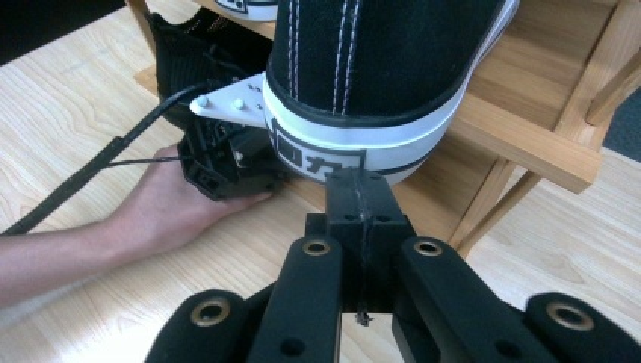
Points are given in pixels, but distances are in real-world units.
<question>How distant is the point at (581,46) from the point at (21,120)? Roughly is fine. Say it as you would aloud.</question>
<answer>fifty-seven centimetres</answer>
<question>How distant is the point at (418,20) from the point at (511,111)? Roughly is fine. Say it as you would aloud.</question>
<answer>nine centimetres</answer>
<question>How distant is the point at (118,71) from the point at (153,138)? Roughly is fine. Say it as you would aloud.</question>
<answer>fifteen centimetres</answer>
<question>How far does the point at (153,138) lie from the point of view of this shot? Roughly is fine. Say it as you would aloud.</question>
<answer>forty centimetres</answer>
